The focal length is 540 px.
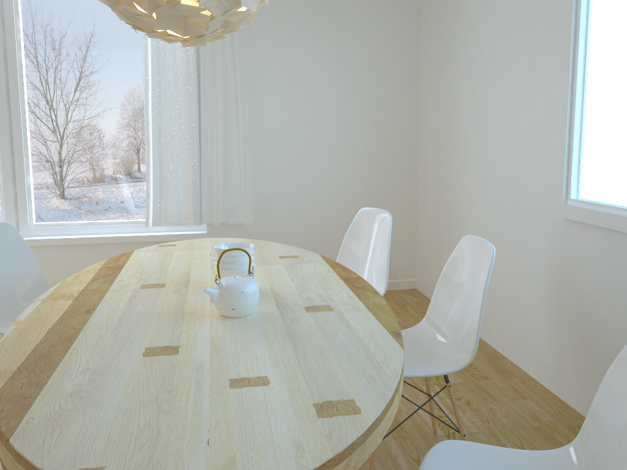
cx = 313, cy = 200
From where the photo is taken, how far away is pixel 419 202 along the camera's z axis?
440cm

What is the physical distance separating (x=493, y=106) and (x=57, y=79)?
3.03 m

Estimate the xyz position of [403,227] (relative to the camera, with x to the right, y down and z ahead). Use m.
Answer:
(0.74, 0.22, 4.46)

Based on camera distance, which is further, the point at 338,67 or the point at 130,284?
the point at 338,67

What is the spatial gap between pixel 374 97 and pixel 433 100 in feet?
1.57

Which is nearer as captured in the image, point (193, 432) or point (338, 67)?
point (193, 432)

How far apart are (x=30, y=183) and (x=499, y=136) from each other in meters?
3.27

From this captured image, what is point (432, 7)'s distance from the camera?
159 inches

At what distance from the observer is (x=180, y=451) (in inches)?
38.4

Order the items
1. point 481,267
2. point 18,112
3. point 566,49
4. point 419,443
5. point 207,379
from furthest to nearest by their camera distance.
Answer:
1. point 18,112
2. point 566,49
3. point 419,443
4. point 481,267
5. point 207,379

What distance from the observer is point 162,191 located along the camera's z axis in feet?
13.2

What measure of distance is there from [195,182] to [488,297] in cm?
219

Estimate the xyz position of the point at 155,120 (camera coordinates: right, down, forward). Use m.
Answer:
(-1.15, -0.59, 3.94)

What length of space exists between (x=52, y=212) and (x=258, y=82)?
1.82 m

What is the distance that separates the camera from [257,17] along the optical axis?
4.05 meters

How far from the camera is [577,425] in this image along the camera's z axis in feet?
7.90

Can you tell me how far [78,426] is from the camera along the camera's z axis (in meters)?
1.06

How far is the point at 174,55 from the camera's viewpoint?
12.8 ft

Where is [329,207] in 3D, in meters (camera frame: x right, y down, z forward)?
(0.13, 0.05, 4.33)

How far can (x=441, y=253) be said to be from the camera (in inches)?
157

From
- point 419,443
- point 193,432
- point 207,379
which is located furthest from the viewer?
point 419,443

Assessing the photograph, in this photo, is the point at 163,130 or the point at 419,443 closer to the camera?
the point at 419,443

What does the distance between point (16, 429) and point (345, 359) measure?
0.73 meters
